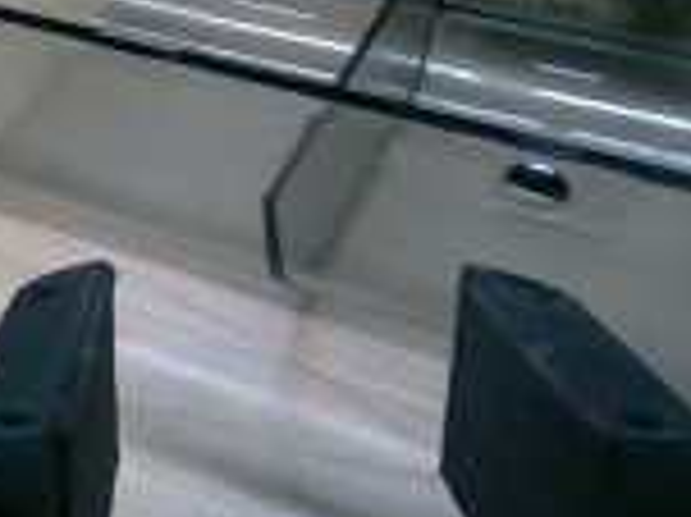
Which is closer: pixel (180, 203), pixel (624, 377)? Answer in JSON.
Answer:
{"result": "pixel (624, 377)"}
Which is closer: pixel (221, 134), pixel (176, 244)? Answer in JSON.
Answer:
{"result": "pixel (221, 134)"}
For the log: distance between pixel (176, 244) and pixel (221, 134)? I need it in meters. Answer in JSON.
Answer:
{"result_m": 0.033}
Measure how far pixel (624, 377) and pixel (180, 203) are from each other. I need it in meters. Answer in JSON.
Answer:
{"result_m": 0.078}
I'd like the distance from the camera to pixel (176, 350). I need it in meters. Answer in JSON.
Answer:
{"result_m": 0.137}
What's the camera's distance to pixel (130, 125)? I need it in meters. Answer in JSON.
Answer:
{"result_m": 0.127}
How far from the camera would you say pixel (322, 244) is? I need it in meters. Answer in JSON.
Answer:
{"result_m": 0.137}
